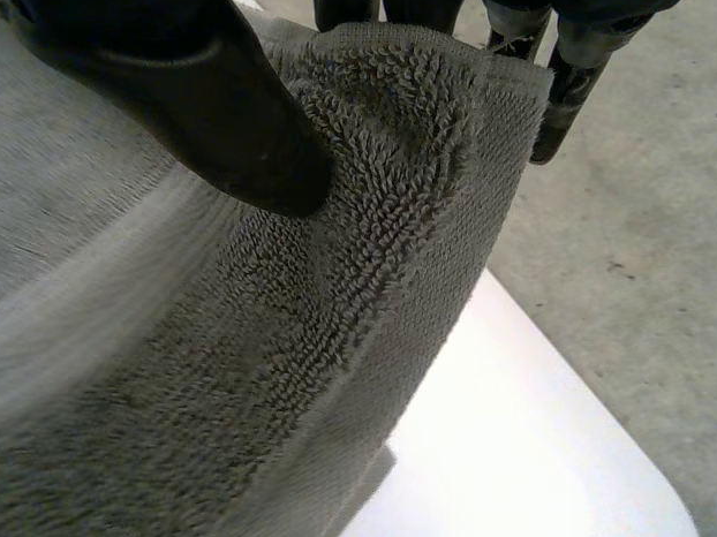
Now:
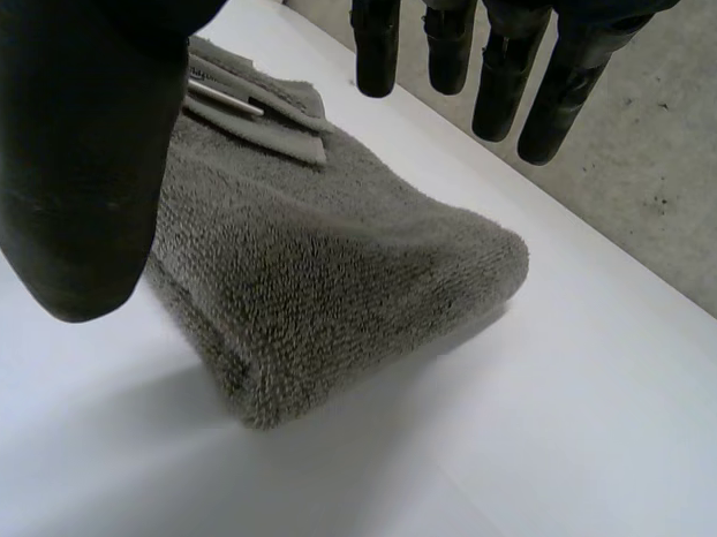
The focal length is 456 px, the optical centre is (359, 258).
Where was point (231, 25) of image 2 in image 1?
out of view
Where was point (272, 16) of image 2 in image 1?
out of view
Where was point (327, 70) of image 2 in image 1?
out of view
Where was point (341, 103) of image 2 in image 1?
out of view
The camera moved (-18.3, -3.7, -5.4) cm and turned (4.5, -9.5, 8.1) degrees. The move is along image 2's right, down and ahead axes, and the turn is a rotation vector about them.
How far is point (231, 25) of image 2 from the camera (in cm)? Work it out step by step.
In image 1: out of view, so can't triangulate
Estimated depth ≈ 63.3 cm
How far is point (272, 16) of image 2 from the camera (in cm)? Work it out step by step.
In image 1: out of view, so can't triangulate
Estimated depth ≈ 77.7 cm
